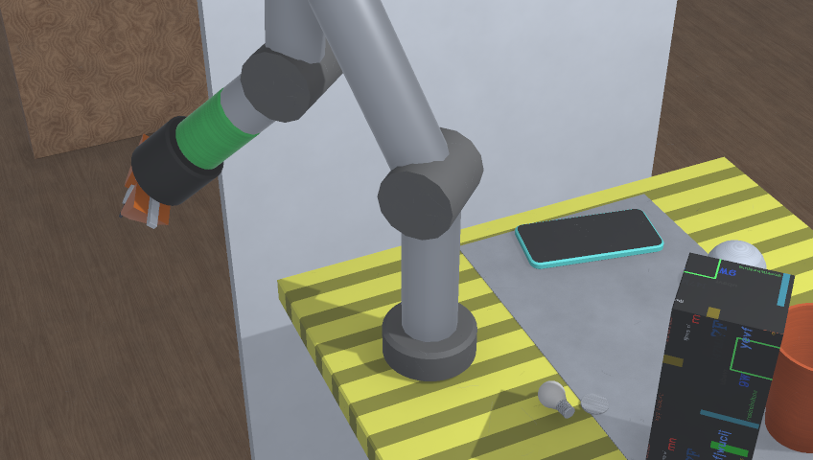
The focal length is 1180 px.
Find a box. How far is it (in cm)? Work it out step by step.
Pixel: (718, 360)
Opposite edges: (663, 355), (772, 377)
Apparent size = sqrt((772 - 663)^2 + (377 - 355)^2) = 111 px
True size ≈ 7.8 cm
Depth = focal length * true size / apparent size = 1180 * 7.8 / 111 = 82.9 cm
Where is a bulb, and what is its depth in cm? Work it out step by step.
Pixel: (555, 398)
Opposite edges: (541, 385), (571, 414)
Apparent size = sqrt((571 - 541)^2 + (414 - 385)^2) = 42 px
True size ≈ 3.6 cm
Depth = focal length * true size / apparent size = 1180 * 3.6 / 42 = 101.1 cm
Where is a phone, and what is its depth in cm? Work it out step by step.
Pixel: (588, 239)
Opposite edges: (521, 248), (654, 229)
Apparent size = sqrt((654 - 521)^2 + (248 - 229)^2) = 134 px
True size ≈ 14.4 cm
Depth = focal length * true size / apparent size = 1180 * 14.4 / 134 = 126.8 cm
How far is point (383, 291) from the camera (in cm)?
116.6
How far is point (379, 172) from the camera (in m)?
1.344
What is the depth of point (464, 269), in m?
1.194
